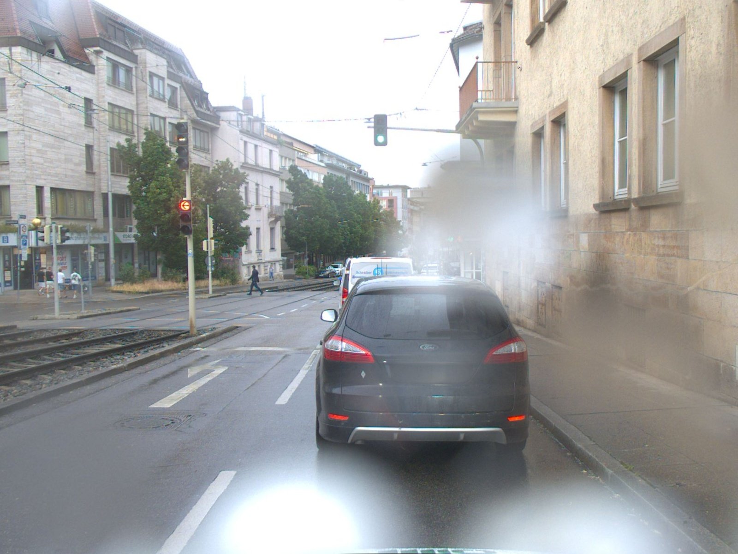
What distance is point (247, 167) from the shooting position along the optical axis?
7359 centimetres

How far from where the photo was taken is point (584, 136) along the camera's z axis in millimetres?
12718

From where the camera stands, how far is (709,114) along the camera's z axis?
313 inches

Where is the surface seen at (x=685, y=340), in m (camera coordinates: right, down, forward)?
(3.77, 0.72, 8.74)

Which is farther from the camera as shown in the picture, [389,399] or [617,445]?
[617,445]

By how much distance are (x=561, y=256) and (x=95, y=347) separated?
35.8ft

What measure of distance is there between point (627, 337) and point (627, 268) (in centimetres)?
96

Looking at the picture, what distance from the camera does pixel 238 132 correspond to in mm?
72162

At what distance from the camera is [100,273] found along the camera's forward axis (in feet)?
181

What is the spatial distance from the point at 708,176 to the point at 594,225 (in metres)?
4.28

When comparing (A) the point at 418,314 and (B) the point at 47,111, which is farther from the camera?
(B) the point at 47,111

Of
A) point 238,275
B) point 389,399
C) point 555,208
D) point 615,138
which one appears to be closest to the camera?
point 389,399

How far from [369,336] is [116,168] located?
5506 centimetres

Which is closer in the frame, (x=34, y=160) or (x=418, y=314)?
(x=418, y=314)

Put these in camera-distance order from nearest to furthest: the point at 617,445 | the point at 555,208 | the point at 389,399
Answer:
the point at 389,399 < the point at 617,445 < the point at 555,208

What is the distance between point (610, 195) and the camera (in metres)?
11.7

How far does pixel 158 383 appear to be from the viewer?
416 inches

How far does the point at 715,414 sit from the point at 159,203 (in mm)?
51627

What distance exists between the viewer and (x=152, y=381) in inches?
423

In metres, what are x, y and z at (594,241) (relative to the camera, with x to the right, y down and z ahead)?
(3.76, -0.56, 12.30)

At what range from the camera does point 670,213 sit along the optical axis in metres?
9.05

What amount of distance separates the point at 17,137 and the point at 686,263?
1845 inches

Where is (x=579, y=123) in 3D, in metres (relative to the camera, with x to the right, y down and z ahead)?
(3.74, -2.59, 13.10)
